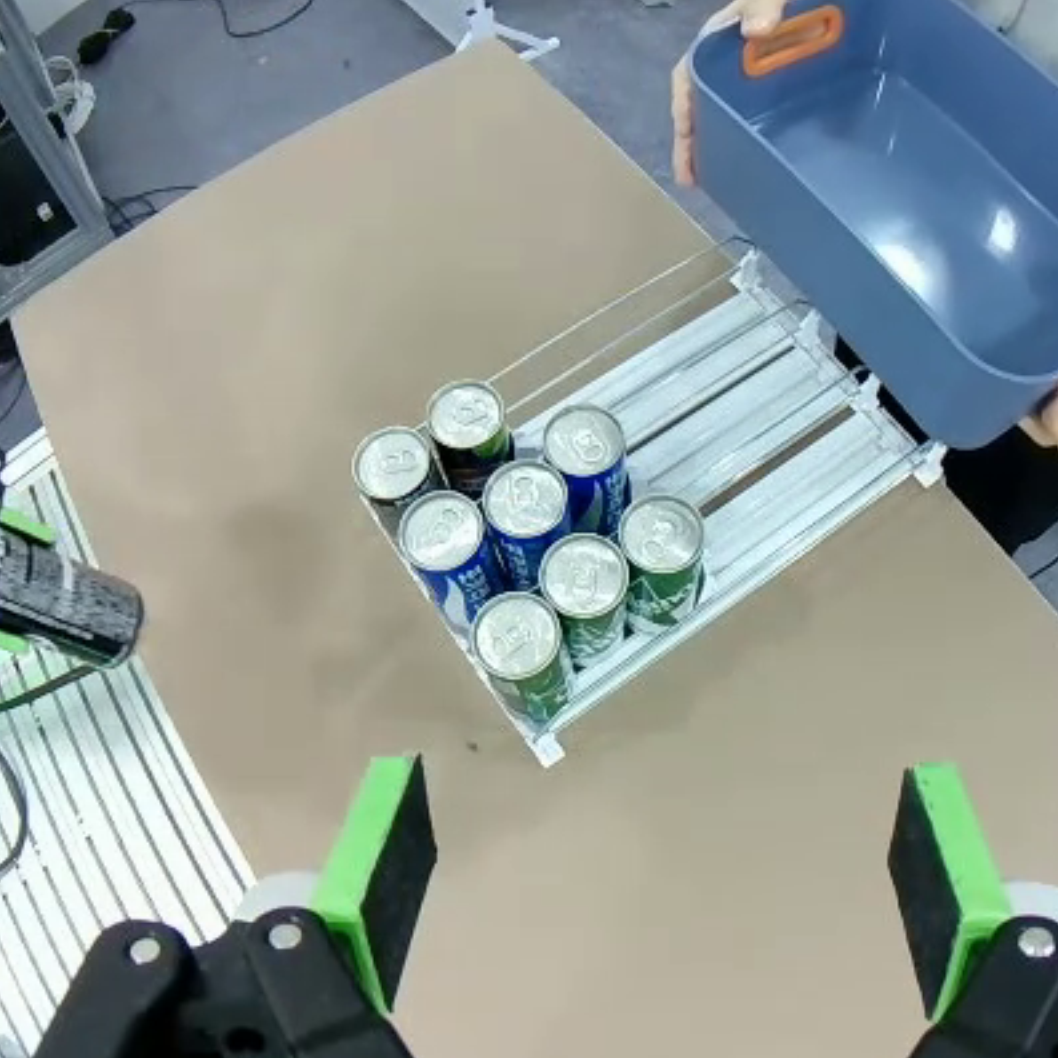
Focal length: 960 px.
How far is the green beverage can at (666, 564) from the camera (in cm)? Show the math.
Real size ≈ 4.2 cm
Endpoints: (630, 564), (702, 564)
Size in pixels = 702 − 630 = 72 px
Distance from the camera = focal length × real size / size in pixels = 960 × 4.2 / 72 = 56.0 cm
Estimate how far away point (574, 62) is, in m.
2.096
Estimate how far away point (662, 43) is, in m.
2.129
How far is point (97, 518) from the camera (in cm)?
72.1
